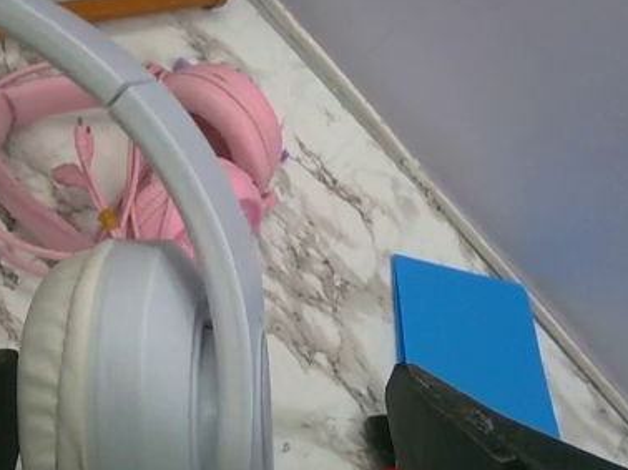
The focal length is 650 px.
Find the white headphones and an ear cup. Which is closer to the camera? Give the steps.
White headphones: pixel (145, 422), depth ≈ 11.8 cm
Ear cup: pixel (218, 95), depth ≈ 43.1 cm
Compare the depths: 11.8 < 43.1
Answer: white headphones
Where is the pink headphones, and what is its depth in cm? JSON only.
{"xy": [238, 120], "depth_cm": 43.1}
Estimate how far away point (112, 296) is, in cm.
12.7
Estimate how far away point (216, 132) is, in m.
0.444
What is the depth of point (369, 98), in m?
0.632
